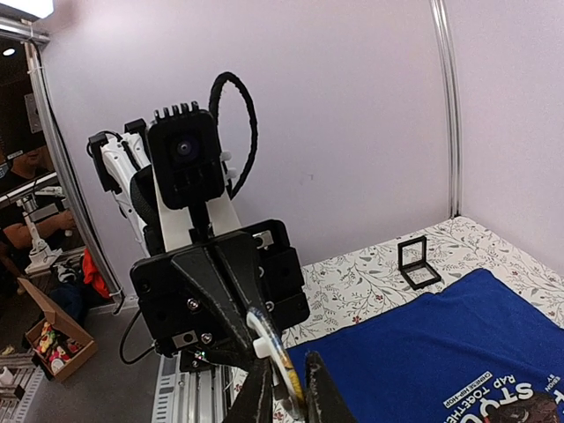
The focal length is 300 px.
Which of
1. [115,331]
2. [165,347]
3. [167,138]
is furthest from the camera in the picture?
[115,331]

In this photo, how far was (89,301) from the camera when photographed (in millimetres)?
701

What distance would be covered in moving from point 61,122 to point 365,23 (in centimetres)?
77.4

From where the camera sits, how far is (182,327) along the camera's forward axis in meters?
0.163

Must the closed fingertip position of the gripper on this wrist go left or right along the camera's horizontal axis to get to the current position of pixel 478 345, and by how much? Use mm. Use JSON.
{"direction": "right", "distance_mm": 324}

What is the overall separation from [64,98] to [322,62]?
2.037ft

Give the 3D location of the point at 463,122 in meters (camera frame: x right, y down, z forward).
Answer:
(0.500, -0.244, 0.710)

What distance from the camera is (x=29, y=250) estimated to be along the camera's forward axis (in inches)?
39.54

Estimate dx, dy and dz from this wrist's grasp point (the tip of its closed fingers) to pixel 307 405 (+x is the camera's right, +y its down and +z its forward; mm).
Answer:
(5, -3, -28)

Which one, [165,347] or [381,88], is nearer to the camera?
[165,347]

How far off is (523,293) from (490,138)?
0.392 m

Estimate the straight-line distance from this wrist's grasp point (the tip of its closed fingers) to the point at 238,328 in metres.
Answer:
0.023

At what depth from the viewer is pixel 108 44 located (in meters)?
0.530

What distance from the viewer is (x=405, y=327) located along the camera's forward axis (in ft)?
1.581

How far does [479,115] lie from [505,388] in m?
0.634

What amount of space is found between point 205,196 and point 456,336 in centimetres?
48.7

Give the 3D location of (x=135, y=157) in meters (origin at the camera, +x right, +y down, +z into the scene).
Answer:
(-0.201, -0.071, 0.371)

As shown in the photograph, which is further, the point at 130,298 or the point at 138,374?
the point at 130,298

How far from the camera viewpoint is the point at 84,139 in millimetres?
592

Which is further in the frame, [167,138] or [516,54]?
[516,54]

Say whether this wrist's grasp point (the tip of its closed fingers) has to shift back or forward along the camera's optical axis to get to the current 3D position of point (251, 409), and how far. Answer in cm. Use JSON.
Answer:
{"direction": "back", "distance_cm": 3.2}

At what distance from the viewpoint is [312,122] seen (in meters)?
0.687

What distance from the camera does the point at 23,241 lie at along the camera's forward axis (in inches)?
38.78

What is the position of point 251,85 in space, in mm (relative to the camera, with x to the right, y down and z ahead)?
(-71, -277, 632)

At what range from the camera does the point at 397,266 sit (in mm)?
655

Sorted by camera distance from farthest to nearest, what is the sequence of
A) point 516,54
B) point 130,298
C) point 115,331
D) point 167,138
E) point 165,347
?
1. point 130,298
2. point 115,331
3. point 516,54
4. point 165,347
5. point 167,138

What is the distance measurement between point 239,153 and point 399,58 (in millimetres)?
474
